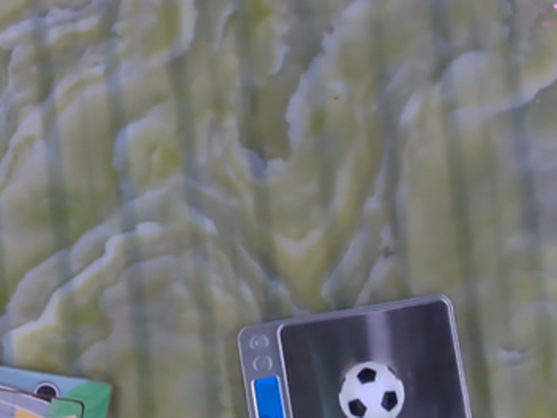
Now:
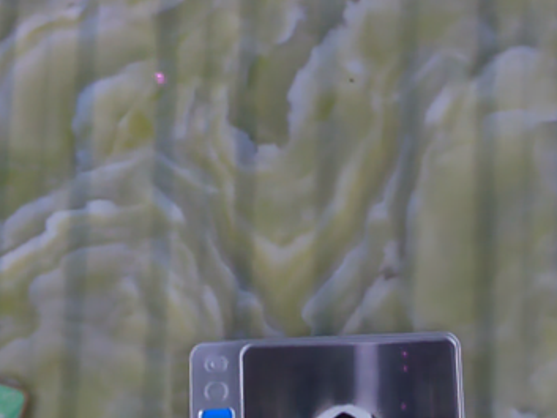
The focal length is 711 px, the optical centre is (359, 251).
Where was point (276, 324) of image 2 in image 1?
[302, 304]
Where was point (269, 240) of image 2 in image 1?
[286, 237]
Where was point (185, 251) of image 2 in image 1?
[220, 255]
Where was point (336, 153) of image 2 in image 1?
[332, 160]
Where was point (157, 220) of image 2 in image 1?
[194, 232]
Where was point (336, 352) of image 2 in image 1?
[353, 321]
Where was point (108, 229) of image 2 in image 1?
[156, 245]
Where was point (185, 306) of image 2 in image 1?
[226, 300]
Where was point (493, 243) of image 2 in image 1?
[468, 217]
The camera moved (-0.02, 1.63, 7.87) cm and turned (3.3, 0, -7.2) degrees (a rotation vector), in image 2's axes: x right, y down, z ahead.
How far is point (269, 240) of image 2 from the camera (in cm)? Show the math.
Match in image 1: (286, 237)
Lens distortion: small
With the camera's turn undone = (286, 237) rotated by (-3.3, 0, 7.2) degrees = (286, 269)
Shift in y = 269 - 240 = 29 px
Pixels from centre = 269 - 251 = 18 px
Depth = (focal length × move down - pixels from centre × move ahead) / shift = (711 × 1.63 - 18 × 7.87) / 29 = (1158.93 - 141.66) / 29 = 1017.27 / 29 = 35.1 cm
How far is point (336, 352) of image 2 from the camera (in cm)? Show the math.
Match in image 1: (353, 321)
Lens distortion: small
With the camera's turn undone = (353, 321) rotated by (-3.3, 0, 7.2) degrees = (342, 361)
Shift in y = 361 - 352 = 9 px, too small to triangulate
Estimated depth ≈ 32.9 cm
